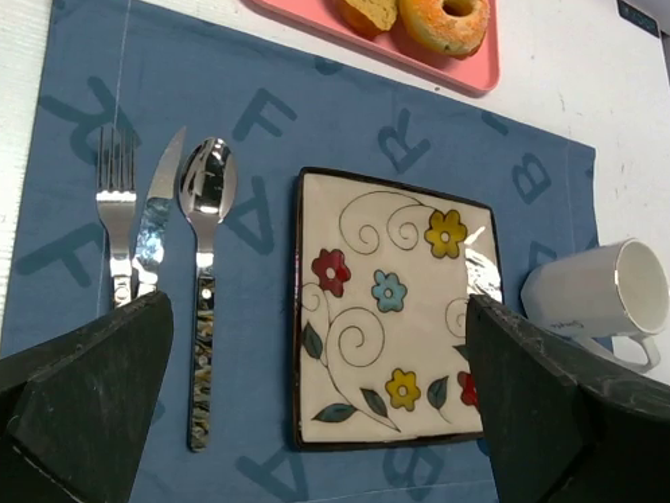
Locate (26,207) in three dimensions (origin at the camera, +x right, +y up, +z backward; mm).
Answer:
(-191, 27, -324)

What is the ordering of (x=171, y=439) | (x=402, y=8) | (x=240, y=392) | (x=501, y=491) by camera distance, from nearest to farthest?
(x=501, y=491) < (x=171, y=439) < (x=240, y=392) < (x=402, y=8)

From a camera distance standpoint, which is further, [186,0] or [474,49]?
[474,49]

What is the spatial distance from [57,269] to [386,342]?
0.25 meters

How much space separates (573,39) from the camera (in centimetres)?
69.2

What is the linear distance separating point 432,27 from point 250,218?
9.90 inches

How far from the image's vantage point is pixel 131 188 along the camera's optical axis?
0.36 metres

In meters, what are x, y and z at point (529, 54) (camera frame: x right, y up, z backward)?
(0.235, 0.238, -0.632)

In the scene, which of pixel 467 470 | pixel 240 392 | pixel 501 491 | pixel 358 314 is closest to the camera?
pixel 501 491

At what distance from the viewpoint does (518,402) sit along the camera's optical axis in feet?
0.35

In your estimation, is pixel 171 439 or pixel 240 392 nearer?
pixel 171 439

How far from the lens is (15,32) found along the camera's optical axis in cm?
34.3

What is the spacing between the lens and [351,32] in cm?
49.0

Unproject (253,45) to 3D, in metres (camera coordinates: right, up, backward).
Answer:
(-0.067, 0.170, -0.432)

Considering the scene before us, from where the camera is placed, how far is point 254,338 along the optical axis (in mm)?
383

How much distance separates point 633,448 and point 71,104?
0.38m

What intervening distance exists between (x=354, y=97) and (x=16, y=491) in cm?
43.6

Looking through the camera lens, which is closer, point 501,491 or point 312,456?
point 501,491

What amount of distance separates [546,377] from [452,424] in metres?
0.38

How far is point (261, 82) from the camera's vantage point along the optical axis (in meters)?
0.43

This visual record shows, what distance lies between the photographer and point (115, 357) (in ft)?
0.37

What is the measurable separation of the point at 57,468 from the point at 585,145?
0.67m

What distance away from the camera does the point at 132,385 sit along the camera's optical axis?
122 millimetres
